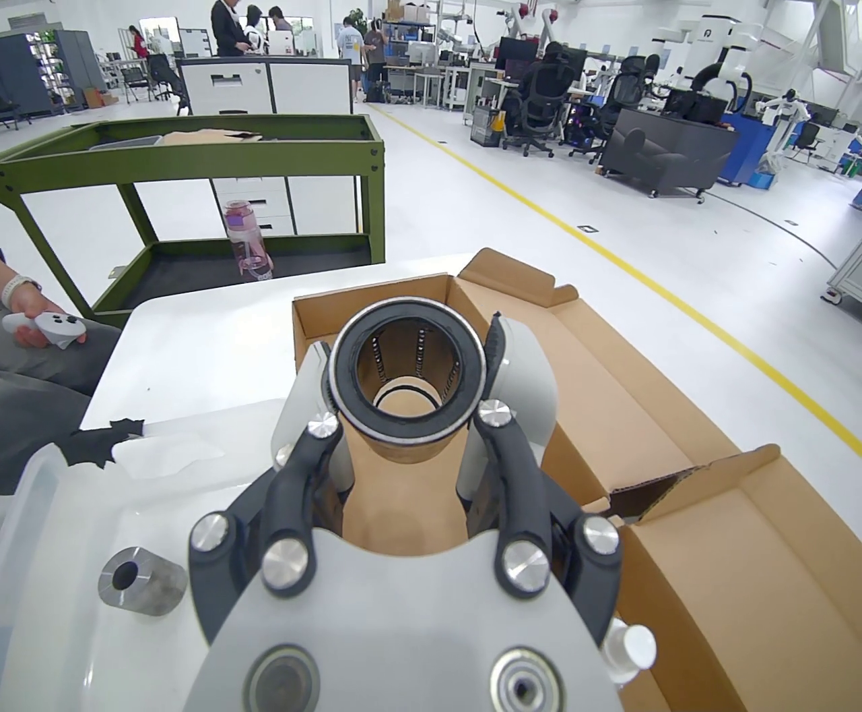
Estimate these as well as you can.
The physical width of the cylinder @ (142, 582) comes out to 40 millimeters.
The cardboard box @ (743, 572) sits 219 millimeters from the camera.
